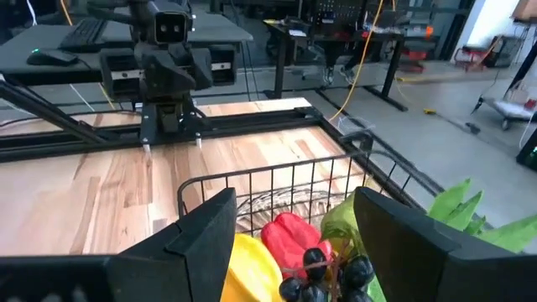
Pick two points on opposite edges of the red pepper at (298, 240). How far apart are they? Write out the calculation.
True size: about 5.6 cm
Endpoints: (274, 258), (315, 229)
Size in the image = sqrt((315 - 274)^2 + (258 - 229)^2) = 50 px
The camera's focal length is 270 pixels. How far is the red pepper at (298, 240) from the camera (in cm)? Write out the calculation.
Distance from the camera = focal length * true size / size in the image = 270 * 5.6 / 50 = 30.2 cm
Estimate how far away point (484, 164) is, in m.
2.158
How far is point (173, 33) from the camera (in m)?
0.384
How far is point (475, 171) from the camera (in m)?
2.057
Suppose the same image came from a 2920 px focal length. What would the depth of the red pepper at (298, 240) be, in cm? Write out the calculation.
Distance from the camera = focal length * true size / size in the image = 2920 * 5.6 / 50 = 327.0 cm
